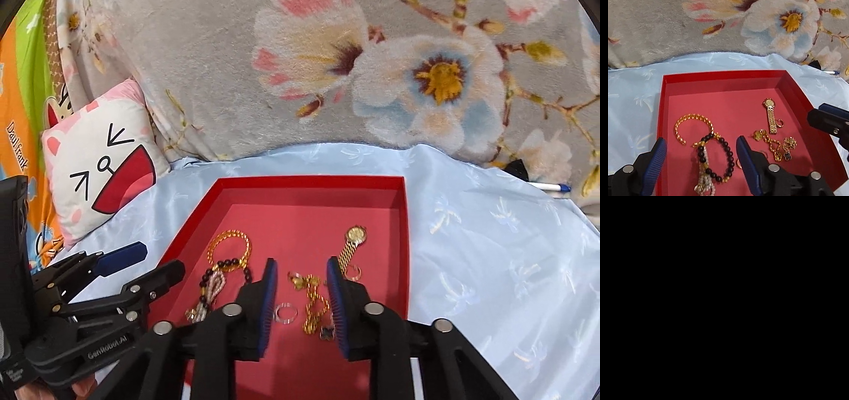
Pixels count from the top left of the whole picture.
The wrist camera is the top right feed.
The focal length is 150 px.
**Question:** How far is the floral blanket at (651, 1) from where the picture was taken?
[A] 1707 mm
[B] 241 mm
[C] 463 mm
[D] 889 mm
**Answer:** [B] 241 mm

**Question:** need distance the floral blanket at (651, 1) to the red tray at (720, 80)
[A] 226 mm
[B] 378 mm
**Answer:** [A] 226 mm

**Question:** Which has the larger depth value, the red tray at (720, 80) or the point at (638, 185)?
[A] the red tray at (720, 80)
[B] the point at (638, 185)
**Answer:** [A] the red tray at (720, 80)

**Question:** What is the distance between the camera and the point at (826, 81)?
[A] 171 mm
[B] 792 mm
[C] 368 mm
**Answer:** [C] 368 mm

**Question:** Checking: how far is the point at (803, 183) from my camera right now?
[A] 72 mm
[B] 40 mm
**Answer:** [A] 72 mm

**Question:** Estimate how far the point at (757, 142) lies from the point at (826, 81) in the physical scene.
[A] 1276 mm
[B] 301 mm
[C] 620 mm
**Answer:** [B] 301 mm

